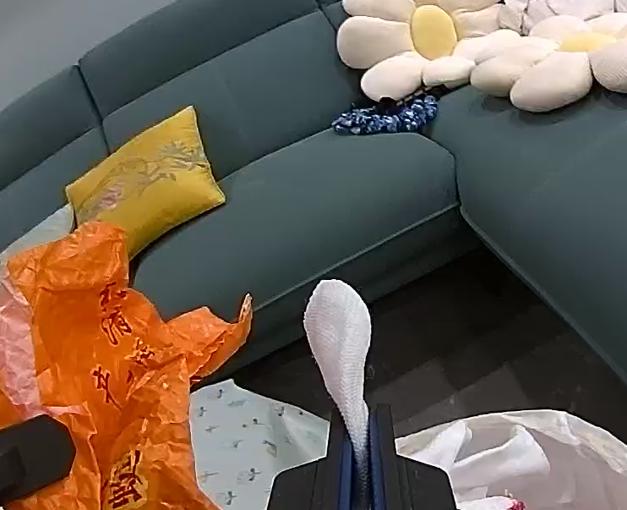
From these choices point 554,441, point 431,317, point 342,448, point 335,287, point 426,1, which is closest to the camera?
point 342,448

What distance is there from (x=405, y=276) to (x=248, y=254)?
1.042 feet

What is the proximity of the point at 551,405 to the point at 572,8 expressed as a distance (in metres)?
0.98

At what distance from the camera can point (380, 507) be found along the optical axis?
0.09 metres

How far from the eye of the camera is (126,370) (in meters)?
0.15

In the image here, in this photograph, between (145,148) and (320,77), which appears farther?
(320,77)

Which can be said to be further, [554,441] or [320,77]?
[320,77]

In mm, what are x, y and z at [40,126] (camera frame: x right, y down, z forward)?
(-825, -395, 1395)

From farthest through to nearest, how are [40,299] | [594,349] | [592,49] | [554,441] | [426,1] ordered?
[426,1] → [592,49] → [594,349] → [554,441] → [40,299]

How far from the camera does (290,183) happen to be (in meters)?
1.06

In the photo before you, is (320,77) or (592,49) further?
(320,77)

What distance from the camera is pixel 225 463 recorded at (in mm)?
466

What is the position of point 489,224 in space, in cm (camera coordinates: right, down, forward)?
(28.0, -5.1, 80.8)

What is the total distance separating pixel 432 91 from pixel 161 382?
115.9 centimetres

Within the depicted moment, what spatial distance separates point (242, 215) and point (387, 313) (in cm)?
44.7

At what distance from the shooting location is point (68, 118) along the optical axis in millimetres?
1407

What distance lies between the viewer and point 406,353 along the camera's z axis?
112.8cm

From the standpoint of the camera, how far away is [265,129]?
1355mm

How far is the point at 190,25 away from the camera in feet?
4.53

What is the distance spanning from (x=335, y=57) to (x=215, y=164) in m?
0.43

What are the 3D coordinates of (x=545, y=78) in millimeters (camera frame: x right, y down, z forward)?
(394, -314, 813)

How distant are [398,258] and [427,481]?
0.89 meters

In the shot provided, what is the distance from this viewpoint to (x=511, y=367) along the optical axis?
3.154 feet
